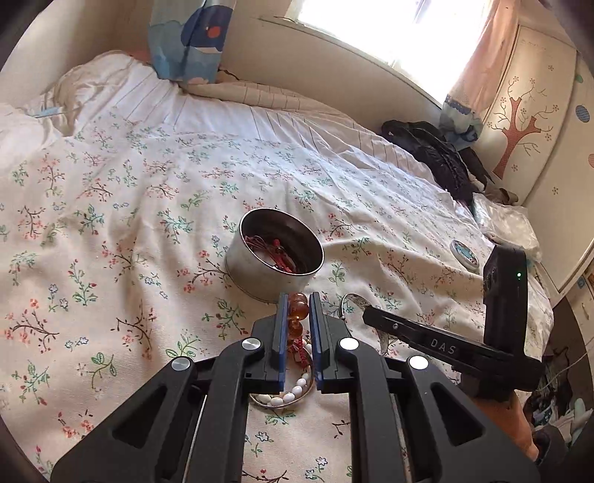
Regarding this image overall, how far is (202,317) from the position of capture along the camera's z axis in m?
0.188

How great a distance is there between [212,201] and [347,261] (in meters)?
0.204

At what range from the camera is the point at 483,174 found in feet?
3.308

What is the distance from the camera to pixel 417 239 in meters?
0.419

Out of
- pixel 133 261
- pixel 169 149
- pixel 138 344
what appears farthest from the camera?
pixel 169 149

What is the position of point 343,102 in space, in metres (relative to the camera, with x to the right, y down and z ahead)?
(0.254, -0.725, 1.012)

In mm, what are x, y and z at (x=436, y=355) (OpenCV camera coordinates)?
(99, 79, 123)

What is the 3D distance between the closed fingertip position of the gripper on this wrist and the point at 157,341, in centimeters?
10.9

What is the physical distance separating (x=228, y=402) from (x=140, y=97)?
0.748 m

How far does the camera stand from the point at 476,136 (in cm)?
103.5

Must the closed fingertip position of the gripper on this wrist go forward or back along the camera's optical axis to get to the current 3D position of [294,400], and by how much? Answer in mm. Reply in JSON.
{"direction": "forward", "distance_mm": 26}

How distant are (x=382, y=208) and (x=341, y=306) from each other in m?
0.271

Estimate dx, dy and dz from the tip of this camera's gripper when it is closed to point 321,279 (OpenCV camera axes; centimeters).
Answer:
(3.3, 1.2, 15.1)

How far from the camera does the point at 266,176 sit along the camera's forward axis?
40.6 cm

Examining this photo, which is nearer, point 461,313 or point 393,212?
point 461,313

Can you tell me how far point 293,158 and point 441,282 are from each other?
421mm

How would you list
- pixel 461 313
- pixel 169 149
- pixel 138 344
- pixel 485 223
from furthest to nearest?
pixel 485 223
pixel 169 149
pixel 461 313
pixel 138 344

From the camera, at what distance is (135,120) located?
418 mm

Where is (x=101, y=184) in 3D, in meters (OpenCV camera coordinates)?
(-0.261, -0.078, 0.220)

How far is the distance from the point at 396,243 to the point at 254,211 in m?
0.253

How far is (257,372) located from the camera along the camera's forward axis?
0.067m

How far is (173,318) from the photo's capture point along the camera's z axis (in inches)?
6.53

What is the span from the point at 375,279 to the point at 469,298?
0.241m

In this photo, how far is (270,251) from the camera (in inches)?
10.37

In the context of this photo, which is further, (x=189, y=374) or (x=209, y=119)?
(x=209, y=119)

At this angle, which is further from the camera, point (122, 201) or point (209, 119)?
point (209, 119)

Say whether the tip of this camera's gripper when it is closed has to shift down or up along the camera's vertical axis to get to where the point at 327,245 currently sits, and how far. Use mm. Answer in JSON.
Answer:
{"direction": "up", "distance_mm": 30}
